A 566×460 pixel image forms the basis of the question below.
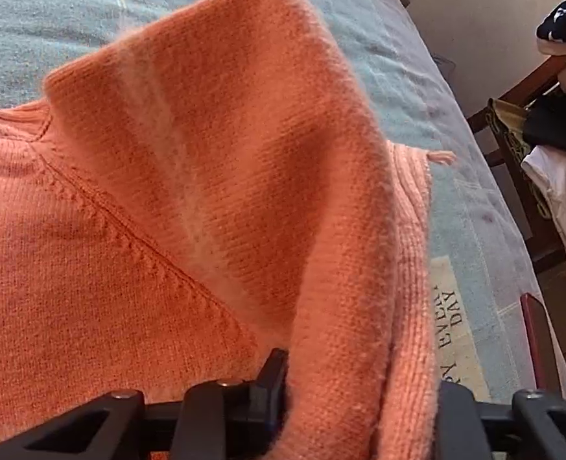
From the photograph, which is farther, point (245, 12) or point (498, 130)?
point (498, 130)

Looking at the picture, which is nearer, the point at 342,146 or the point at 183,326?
the point at 342,146

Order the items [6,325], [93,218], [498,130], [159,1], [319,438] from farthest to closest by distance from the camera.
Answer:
[498,130]
[159,1]
[93,218]
[6,325]
[319,438]

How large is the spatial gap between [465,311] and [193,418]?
364 mm

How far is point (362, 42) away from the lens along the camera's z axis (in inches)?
20.00

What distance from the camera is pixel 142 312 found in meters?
0.16

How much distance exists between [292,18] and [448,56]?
1.67 meters

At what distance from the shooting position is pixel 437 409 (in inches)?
3.56

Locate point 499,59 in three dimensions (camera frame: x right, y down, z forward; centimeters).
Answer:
(70.2, -57.3, 141.1)

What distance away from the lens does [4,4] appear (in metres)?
0.26

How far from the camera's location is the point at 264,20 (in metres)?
0.12

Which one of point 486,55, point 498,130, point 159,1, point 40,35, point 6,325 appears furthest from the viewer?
point 486,55

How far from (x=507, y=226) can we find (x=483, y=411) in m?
0.54

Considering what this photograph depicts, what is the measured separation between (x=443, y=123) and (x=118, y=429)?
0.54 meters

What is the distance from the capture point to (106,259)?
16.8 cm

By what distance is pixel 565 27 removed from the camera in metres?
0.85

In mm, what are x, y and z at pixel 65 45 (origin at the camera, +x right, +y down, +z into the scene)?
(-145, -121, 278)

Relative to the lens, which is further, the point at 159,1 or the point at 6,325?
the point at 159,1

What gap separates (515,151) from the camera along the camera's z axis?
3.072 ft

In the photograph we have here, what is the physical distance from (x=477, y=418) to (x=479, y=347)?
0.34 meters

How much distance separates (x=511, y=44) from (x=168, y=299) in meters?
1.57

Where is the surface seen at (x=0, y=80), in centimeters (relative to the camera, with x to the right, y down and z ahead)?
(-16.9, -8.9, 24.1)

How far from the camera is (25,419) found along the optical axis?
0.14m
